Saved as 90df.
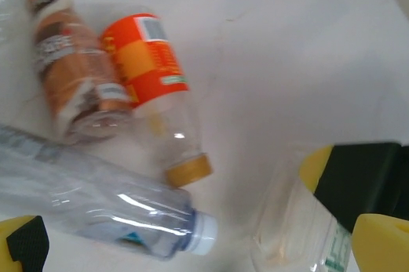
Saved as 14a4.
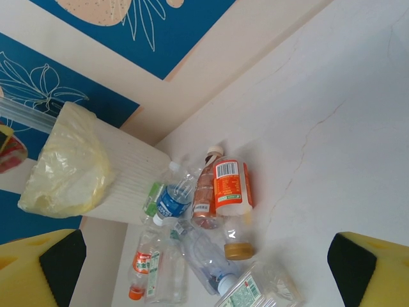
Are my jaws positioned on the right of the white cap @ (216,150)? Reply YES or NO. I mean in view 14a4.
NO
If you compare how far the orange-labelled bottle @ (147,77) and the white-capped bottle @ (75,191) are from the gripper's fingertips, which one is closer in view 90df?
the white-capped bottle
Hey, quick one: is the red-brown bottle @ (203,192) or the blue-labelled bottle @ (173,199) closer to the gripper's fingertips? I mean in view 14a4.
the red-brown bottle
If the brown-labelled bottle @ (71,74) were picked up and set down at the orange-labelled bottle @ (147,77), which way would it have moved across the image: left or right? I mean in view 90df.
right
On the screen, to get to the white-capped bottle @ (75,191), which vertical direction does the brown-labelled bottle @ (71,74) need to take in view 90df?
down
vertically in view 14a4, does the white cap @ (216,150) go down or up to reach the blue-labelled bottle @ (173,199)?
down
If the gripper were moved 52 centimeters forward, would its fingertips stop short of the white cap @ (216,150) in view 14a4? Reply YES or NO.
NO
